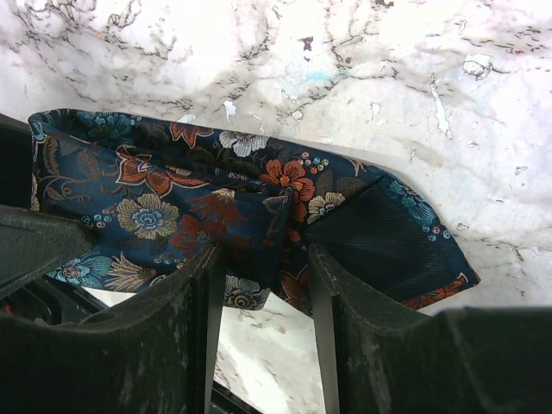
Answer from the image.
i need the depth for point (146, 301)
Use inches. Format: JSON Answer: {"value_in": 3.4}
Tell me how far into the scene point (224, 265) sits, measured from the camera. Use inches. Format: JSON Answer: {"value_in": 5.6}
Give me the range from the camera to point (495, 149). Use inches. Format: JSON Answer: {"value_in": 4.5}
How far from point (391, 235) is point (434, 234) (inches)? Format: JSON Answer: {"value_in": 0.6}
Guess how far point (492, 288) is from the lens. Use inches. Format: JSON Answer: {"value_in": 5.0}
Which of these two is further from the camera: point (434, 234), point (526, 37)? Format: JSON Answer: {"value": "point (434, 234)"}
How far back from the lens is point (391, 235) (inches)? Format: JSON Answer: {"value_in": 5.2}
